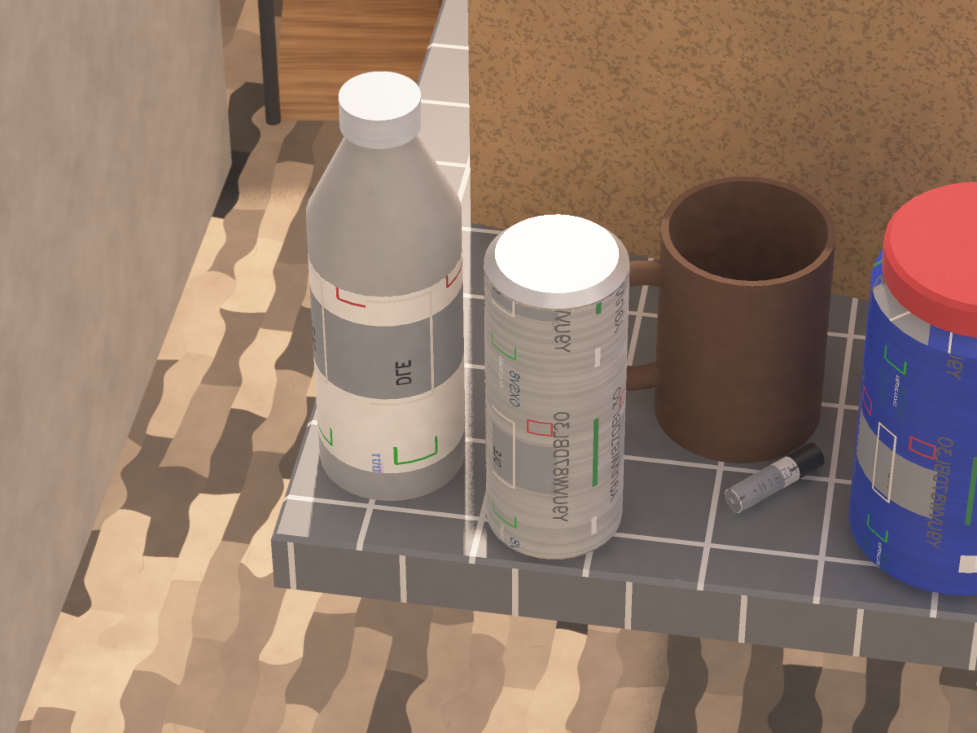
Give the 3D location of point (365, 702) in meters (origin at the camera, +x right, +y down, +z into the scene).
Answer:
(-0.084, 0.230, 2.135)

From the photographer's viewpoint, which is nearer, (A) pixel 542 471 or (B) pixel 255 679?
(A) pixel 542 471

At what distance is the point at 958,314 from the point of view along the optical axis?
109.6cm

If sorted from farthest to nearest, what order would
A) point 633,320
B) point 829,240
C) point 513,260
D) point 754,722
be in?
point 754,722 → point 633,320 → point 829,240 → point 513,260

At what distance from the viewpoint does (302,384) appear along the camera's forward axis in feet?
7.813

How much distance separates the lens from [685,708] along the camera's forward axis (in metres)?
2.129

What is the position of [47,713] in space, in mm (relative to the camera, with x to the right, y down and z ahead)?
(-301, 237, 2129)

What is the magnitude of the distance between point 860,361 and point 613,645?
0.907 m

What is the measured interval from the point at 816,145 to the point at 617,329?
0.593 feet

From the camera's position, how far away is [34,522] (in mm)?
2109

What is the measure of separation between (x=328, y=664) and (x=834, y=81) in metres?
0.996

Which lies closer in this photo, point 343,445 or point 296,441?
point 343,445

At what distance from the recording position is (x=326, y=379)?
1.202 meters

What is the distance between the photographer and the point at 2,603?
205.4cm

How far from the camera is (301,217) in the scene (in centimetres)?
253.5

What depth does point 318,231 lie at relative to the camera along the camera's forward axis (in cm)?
115.8

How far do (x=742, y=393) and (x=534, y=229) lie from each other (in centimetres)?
12.8
